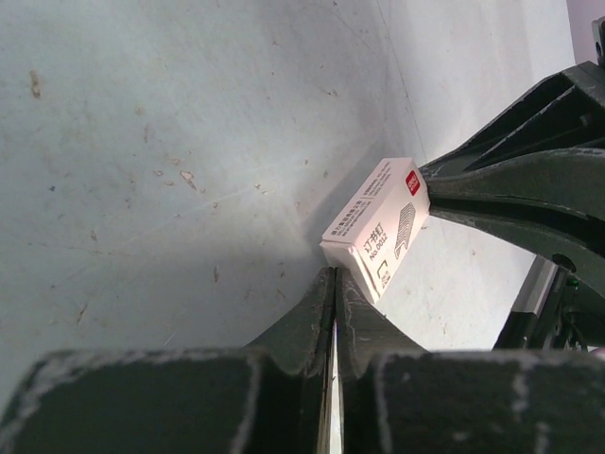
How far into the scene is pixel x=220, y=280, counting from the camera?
Close to 12.3 centimeters.
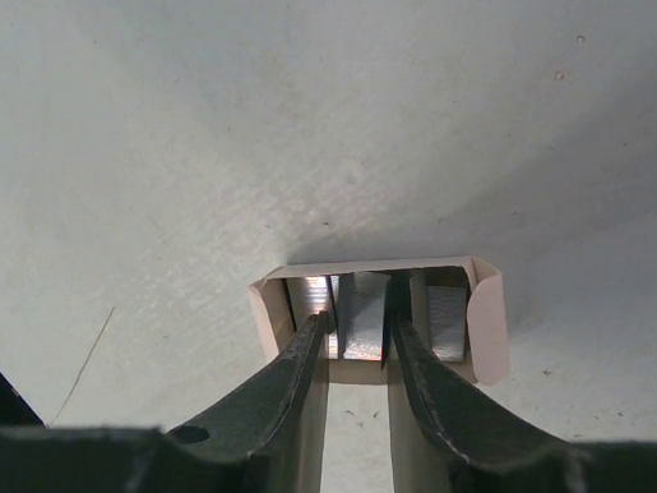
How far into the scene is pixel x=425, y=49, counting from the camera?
Close to 12.7 centimeters.
